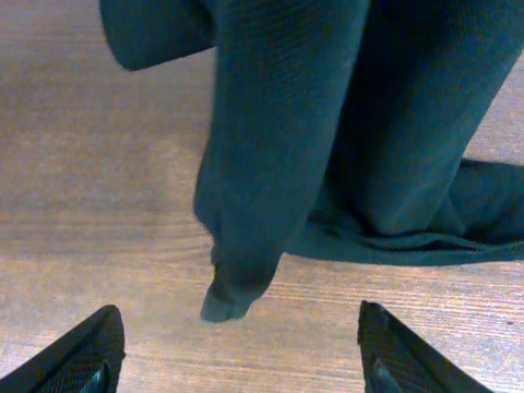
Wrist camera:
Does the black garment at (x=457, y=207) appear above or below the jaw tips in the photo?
Above

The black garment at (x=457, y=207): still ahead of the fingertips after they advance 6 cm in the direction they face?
Yes

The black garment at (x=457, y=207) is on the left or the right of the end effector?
Right

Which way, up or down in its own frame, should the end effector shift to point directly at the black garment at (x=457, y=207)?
Down

